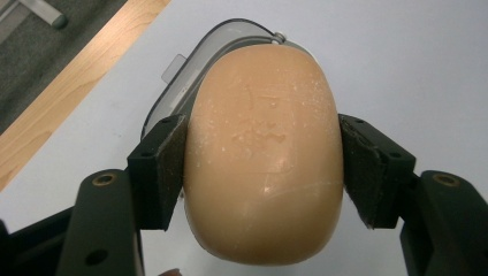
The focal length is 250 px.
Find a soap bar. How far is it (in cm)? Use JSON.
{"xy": [262, 182], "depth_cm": 7.9}
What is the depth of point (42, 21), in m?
1.052
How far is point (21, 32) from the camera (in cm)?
104.6
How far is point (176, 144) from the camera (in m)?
0.090
